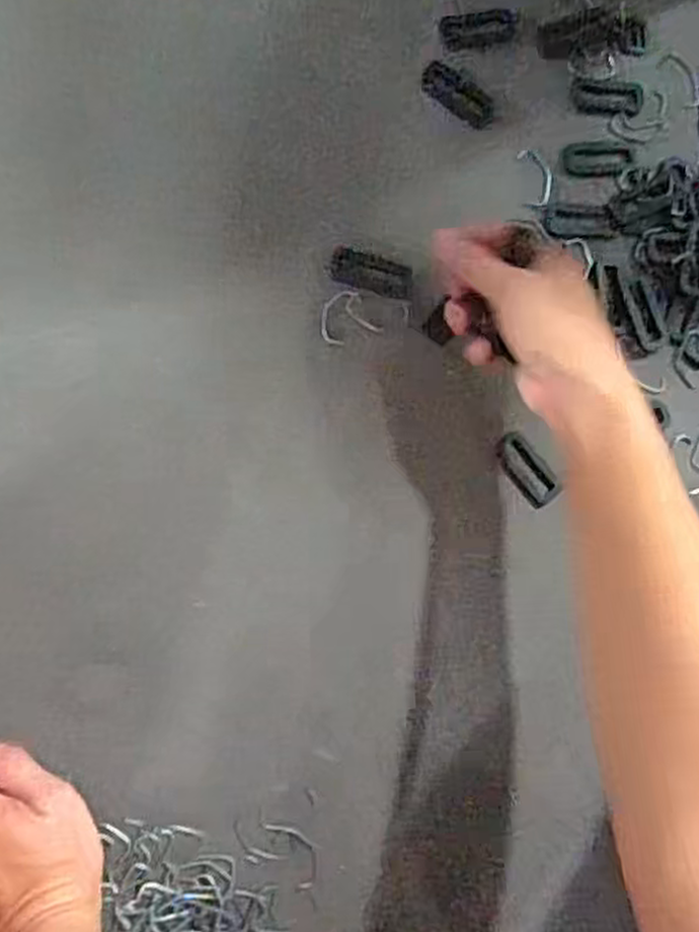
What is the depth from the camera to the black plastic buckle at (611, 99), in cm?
50.5
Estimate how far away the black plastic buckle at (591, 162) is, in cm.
50.0
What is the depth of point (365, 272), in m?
0.46
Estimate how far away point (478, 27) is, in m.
0.50
